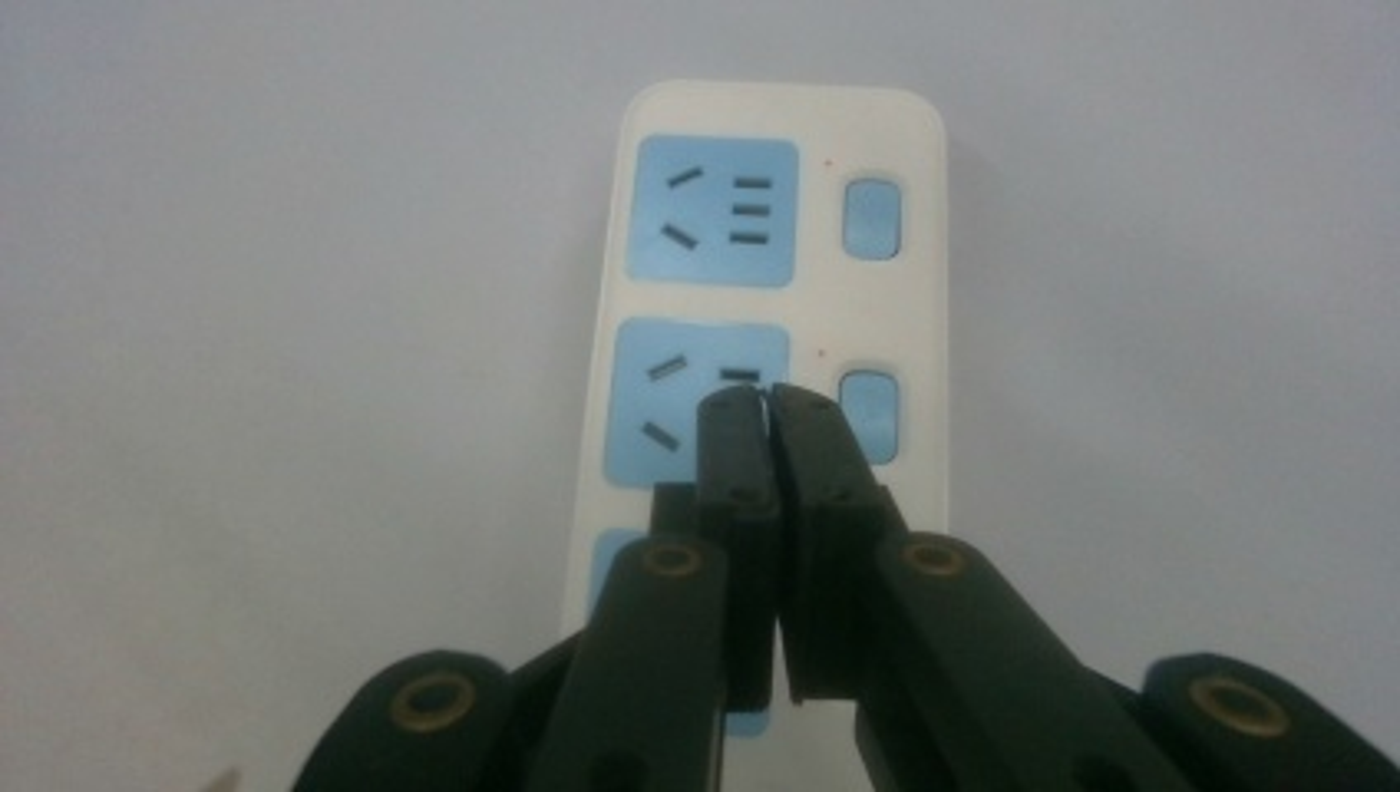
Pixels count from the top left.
Input: Please report the distance between the lens and the blue switch at (873,193). A rough figure will do.
Output: about 6 inches
Input: Any idea how far the power strip at (774,259) is from the blue switch at (873,193)? A rough figure will do.
Output: about 1 inch
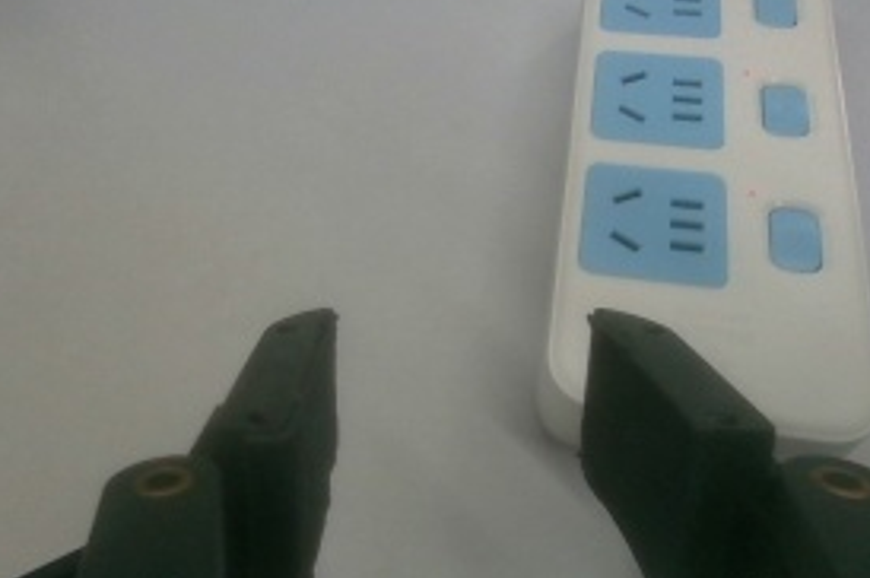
Input: Please report the distance between the lens and the blue switch at (792,223). A rough figure will do.
Output: about 6 inches
